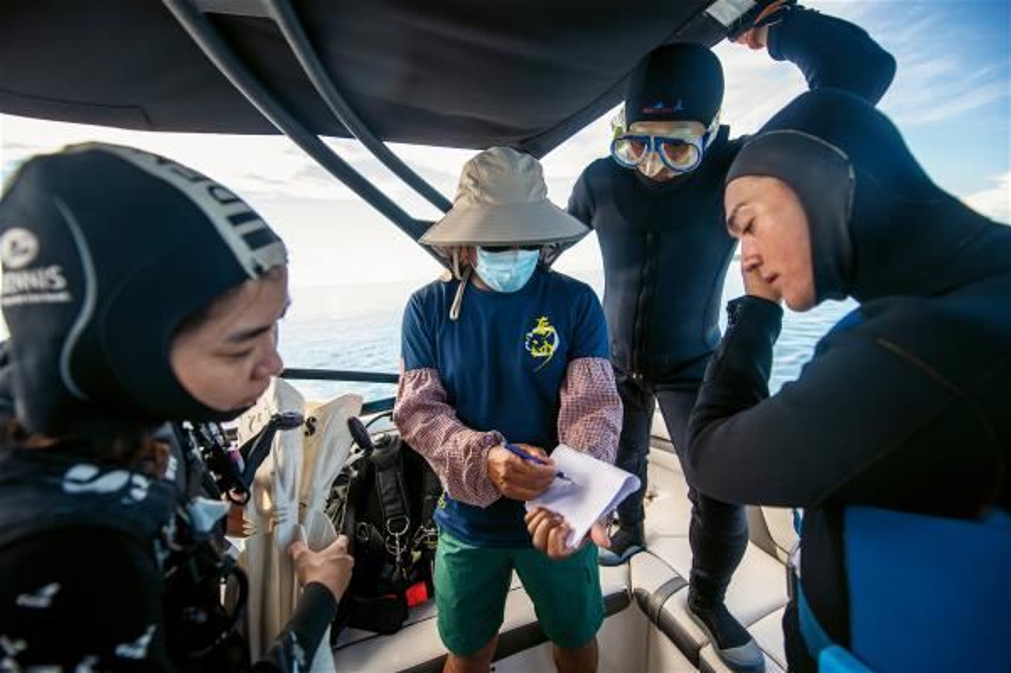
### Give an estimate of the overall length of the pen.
0.151 metres or so.

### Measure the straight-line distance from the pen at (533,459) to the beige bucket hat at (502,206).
0.501 metres or so.

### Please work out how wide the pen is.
About 0.011 metres, judging by the image.

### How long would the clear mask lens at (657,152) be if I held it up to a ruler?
Somewhere around 0.219 metres.

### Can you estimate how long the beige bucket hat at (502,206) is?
My estimate is 0.334 metres.

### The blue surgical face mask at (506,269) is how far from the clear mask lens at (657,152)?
Around 0.522 metres.

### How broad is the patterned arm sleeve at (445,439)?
Something like 0.146 metres.

